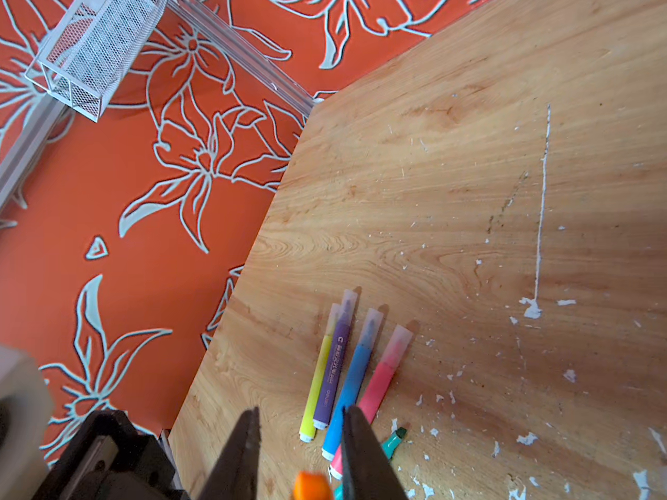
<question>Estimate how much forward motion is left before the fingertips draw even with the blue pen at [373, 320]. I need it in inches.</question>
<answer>Something like 8.2 inches.</answer>
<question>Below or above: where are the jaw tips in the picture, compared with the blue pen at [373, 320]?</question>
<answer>The jaw tips appear below the blue pen at [373, 320] in the picture.</answer>
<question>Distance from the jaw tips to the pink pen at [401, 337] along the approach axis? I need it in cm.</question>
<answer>Around 17.5 centimeters forward.</answer>
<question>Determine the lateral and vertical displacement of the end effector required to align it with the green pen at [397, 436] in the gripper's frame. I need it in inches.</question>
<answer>Move 3.1 inches to the right and 6.9 inches down.</answer>
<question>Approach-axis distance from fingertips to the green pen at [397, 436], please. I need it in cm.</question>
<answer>Estimated 11.3 centimeters.</answer>
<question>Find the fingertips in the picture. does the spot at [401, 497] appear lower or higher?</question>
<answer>The spot at [401, 497] is lower in the picture.</answer>
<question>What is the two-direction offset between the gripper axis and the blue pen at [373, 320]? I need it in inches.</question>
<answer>The alignment correction needed for the blue pen at [373, 320] in the end effector's frame is 3.0 inches to the right and 5.9 inches down.</answer>
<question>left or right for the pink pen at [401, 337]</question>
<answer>My answer: right.</answer>
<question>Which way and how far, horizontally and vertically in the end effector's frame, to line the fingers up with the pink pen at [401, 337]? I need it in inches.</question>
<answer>To center the pink pen at [401, 337] on the tool axis, the gripper moves 3.7 inches to the right and 5.5 inches down.</answer>
